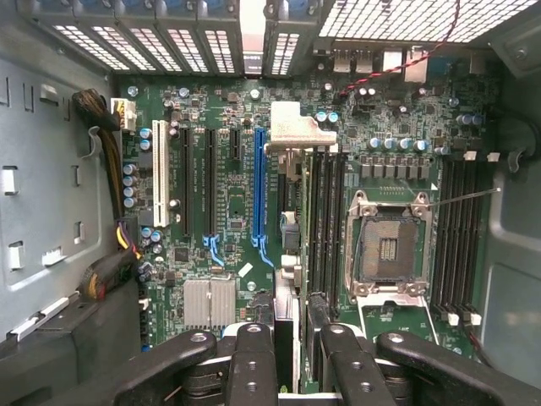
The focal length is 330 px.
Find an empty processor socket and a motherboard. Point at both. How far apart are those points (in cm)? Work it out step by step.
Empty processor socket: pixel (387, 245), depth ≈ 29.5 cm
Motherboard: pixel (224, 219), depth ≈ 28.8 cm
Offset across the image ≈ 14.6 cm
Depth offset = 29.5 - 28.8 = 0.7 cm
Straight-line distance = √(offset across the image² + depth offset²) = √(14.6² + 0.7²) = 14.6 cm
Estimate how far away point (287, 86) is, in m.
0.278
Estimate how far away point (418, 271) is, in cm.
30.0
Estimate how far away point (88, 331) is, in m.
0.192
